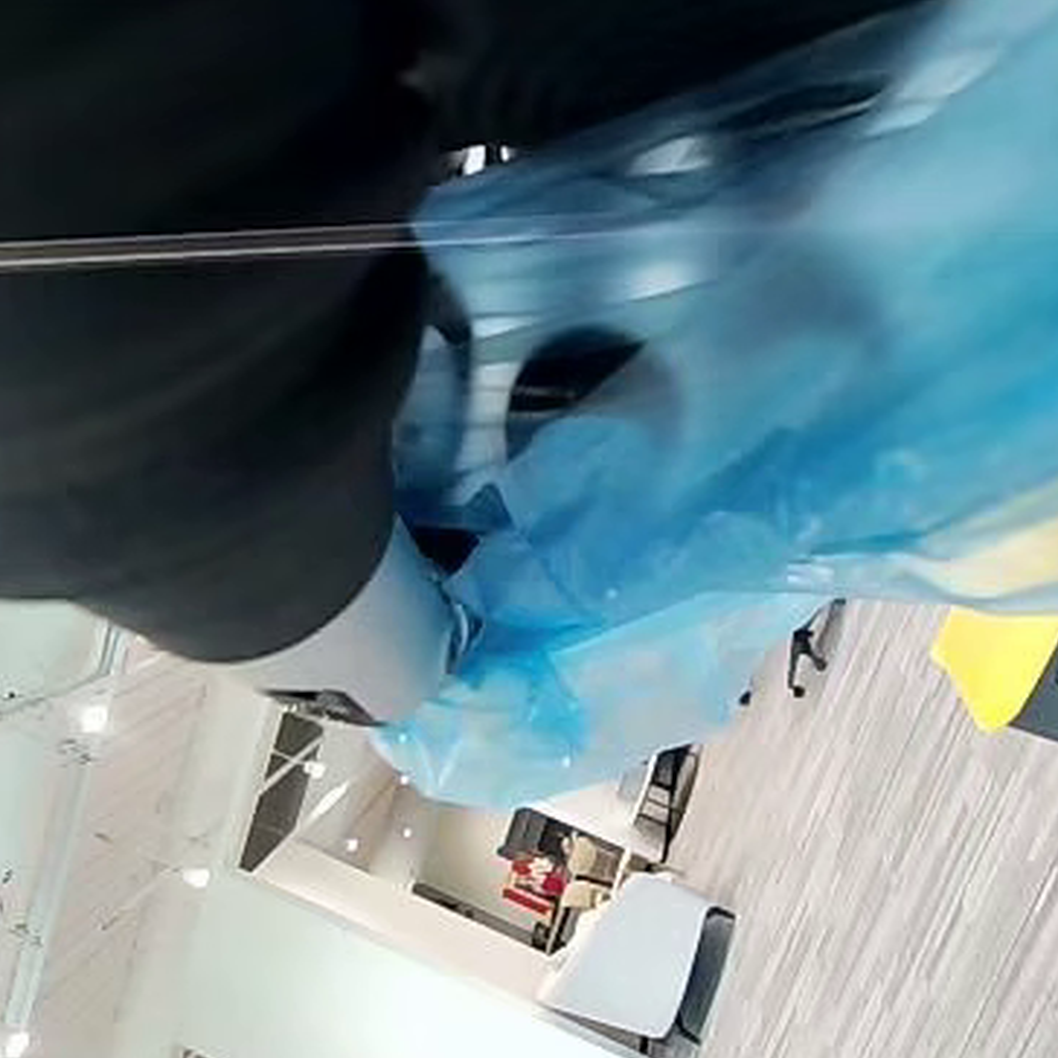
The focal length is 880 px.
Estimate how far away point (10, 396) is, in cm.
12.7
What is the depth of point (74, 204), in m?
0.119
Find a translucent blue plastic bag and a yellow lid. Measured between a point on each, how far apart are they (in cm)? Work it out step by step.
Translucent blue plastic bag: at (1044, 289), depth ~ 12.8 cm
Yellow lid: at (1001, 664), depth ~ 114.1 cm
Offset across the image ~ 63.6 cm
Depth offset = 114.1 - 12.8 = 101.3 cm
Distance = sqrt(offset across the image**2 + depth offset**2) = sqrt(63.6**2 + 101.3**2) = 119.6 cm
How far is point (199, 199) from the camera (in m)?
0.124
